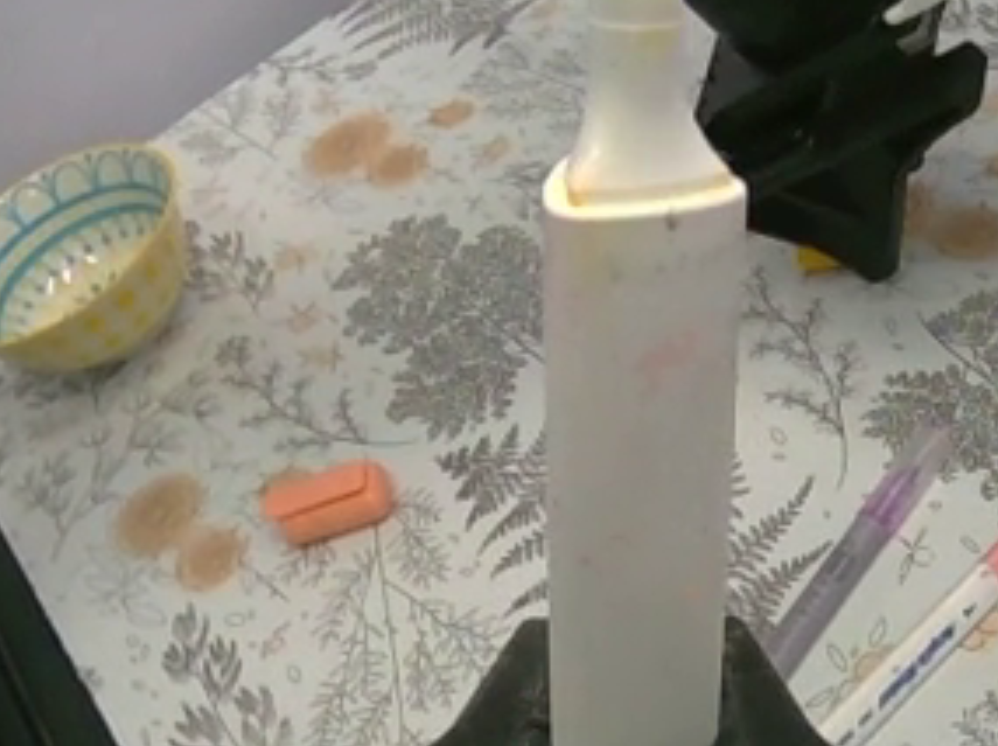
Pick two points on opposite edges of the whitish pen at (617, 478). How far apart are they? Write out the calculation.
Real span ≈ 1.3 cm
Edge pixels: (548, 478), (730, 478)
Apparent span = 730 − 548 = 182 px
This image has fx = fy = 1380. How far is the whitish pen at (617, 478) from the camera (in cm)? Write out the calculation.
Depth = focal length × real span ÷ apparent span = 1380 × 1.3 ÷ 182 = 9.9 cm
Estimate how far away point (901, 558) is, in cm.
42.6
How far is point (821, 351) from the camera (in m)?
0.489
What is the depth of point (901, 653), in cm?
39.4
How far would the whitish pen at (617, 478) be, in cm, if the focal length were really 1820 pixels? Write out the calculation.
Depth = focal length × real span ÷ apparent span = 1820 × 1.3 ÷ 182 = 13.0 cm
